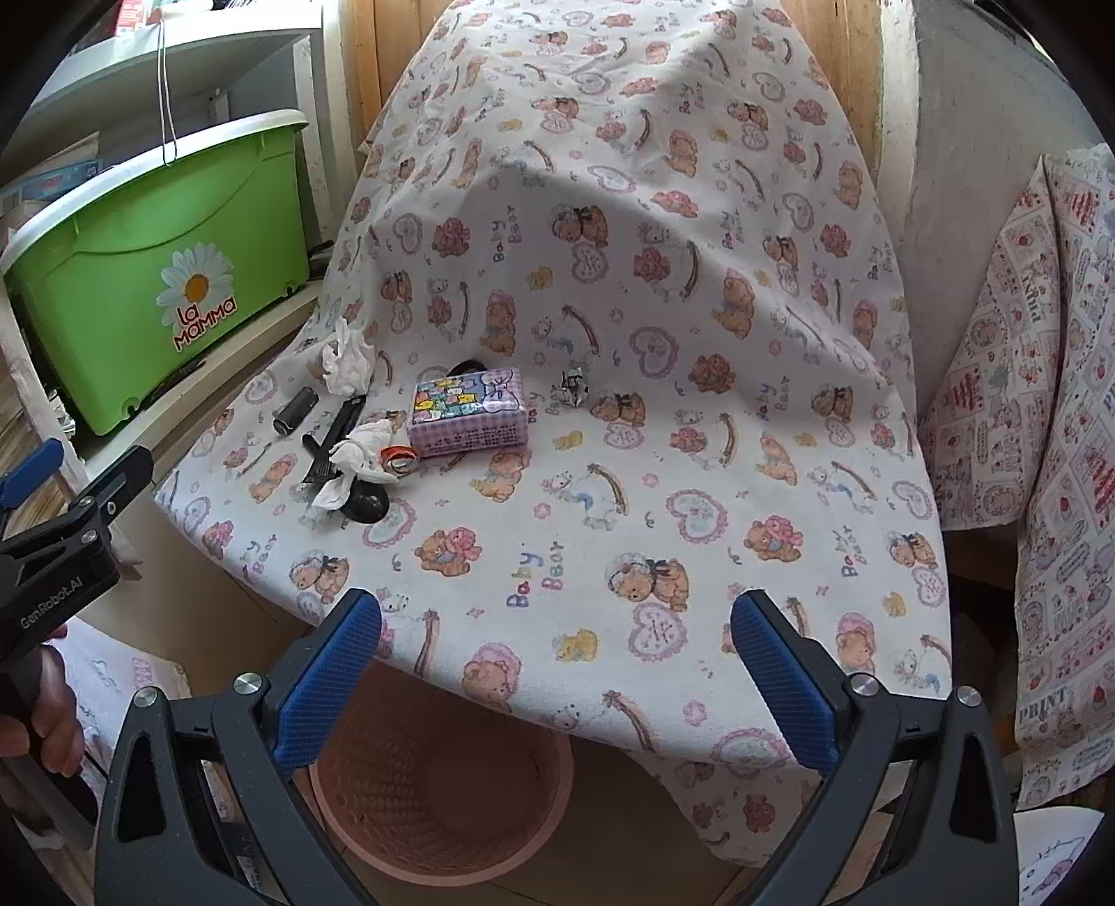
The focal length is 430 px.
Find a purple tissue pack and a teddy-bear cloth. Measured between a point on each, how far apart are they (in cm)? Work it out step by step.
Purple tissue pack: pixel (471, 412), depth ≈ 24.3 cm
Teddy-bear cloth: pixel (628, 488), depth ≈ 23.2 cm
Gap in the image plane ≈ 9.8 cm
Depth gap = 24.3 − 23.2 = 1.1 cm
Straight-line distance = √(gap in the image plane² + depth gap²) = √(9.8² + 1.1²) = 9.9 cm
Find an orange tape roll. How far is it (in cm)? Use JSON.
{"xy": [399, 457], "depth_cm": 23.3}
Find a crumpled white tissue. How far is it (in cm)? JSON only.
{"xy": [347, 363], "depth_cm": 28.3}
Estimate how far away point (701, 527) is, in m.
0.209
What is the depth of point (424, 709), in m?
0.430
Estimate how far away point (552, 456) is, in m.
0.253
